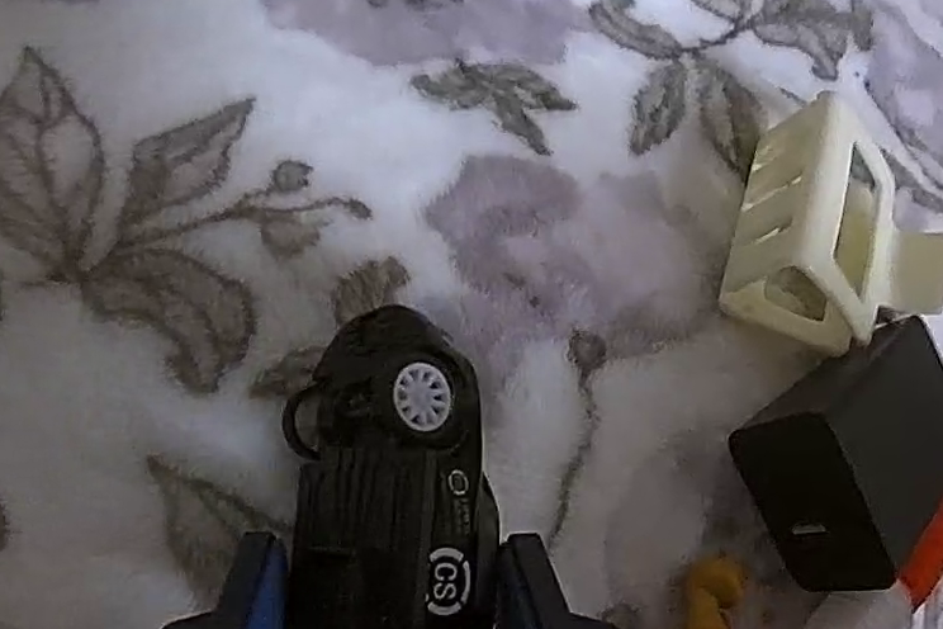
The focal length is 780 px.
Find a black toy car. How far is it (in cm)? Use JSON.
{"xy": [399, 523], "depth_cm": 10.1}
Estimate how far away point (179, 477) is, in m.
0.129
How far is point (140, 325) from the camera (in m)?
0.134
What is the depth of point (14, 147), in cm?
13.6
